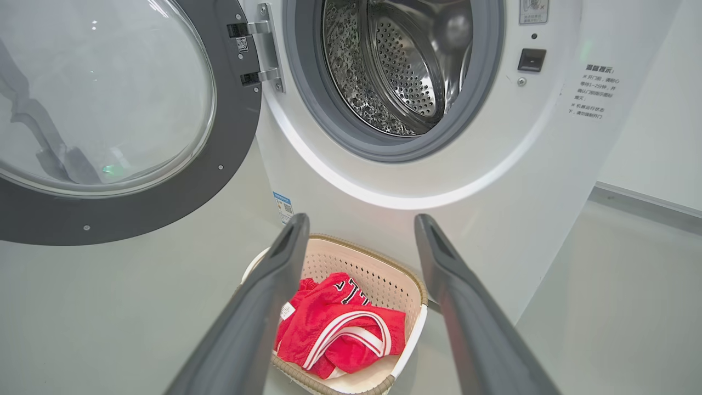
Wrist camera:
the drum @ (405, 60) distance from viewpoint = 28.1 inches
camera-to-spot at (552, 160) distance = 11.3 inches
z offset the metal hinge @ (262, 49) from the spot at (535, 218) = 4.4 inches
